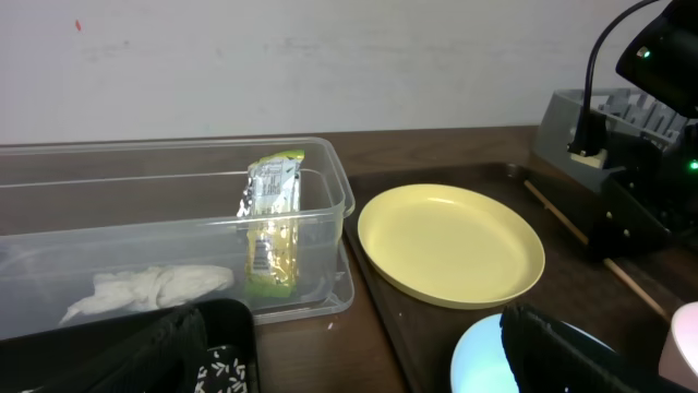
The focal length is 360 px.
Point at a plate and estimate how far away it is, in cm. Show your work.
Position in the image: (454, 249)
Edges: (360, 216), (539, 276)
Span in the image = √((539 - 360)² + (276 - 216)²) = 189 px
Physical span ≈ 18.0 cm
Distance from the camera = focal length · physical span / span in the image = 360 · 18.0 / 189 = 34.3 cm
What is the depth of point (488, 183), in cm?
48.7
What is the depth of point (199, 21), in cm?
49.1
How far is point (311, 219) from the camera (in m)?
0.245
